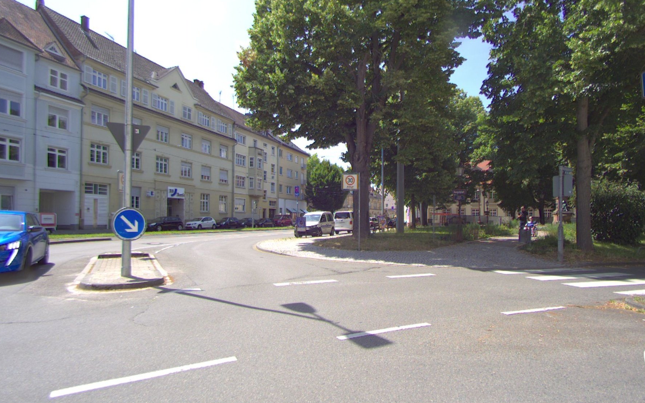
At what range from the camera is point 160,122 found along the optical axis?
3967 centimetres

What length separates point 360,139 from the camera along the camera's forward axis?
16206 millimetres

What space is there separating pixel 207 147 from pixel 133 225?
4205 centimetres

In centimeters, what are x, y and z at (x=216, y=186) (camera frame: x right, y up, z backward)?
(-1451, 197, -4845)

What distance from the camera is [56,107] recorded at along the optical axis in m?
29.5

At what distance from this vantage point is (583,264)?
1212cm

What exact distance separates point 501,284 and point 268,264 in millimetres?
5867

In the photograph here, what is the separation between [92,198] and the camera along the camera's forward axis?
106 feet

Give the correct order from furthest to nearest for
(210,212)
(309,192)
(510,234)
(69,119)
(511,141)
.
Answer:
(309,192), (210,212), (69,119), (510,234), (511,141)

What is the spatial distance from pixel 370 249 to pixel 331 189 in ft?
176

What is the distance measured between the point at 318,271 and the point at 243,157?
4815cm

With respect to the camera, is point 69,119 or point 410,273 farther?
point 69,119

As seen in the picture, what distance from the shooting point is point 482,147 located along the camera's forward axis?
3820 cm

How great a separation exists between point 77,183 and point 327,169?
1676 inches

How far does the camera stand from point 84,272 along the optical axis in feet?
23.3

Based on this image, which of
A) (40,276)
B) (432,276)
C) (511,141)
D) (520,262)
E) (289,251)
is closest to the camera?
(40,276)

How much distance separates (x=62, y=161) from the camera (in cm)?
3143

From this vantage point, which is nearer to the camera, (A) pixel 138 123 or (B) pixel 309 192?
(A) pixel 138 123

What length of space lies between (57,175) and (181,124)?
51.3ft

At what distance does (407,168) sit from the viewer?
26.0 meters

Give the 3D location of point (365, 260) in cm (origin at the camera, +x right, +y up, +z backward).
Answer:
(137, -180, -1132)

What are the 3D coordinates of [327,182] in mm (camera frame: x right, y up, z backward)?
(825, 3252, -65659)

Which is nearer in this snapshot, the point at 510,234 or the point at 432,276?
the point at 432,276
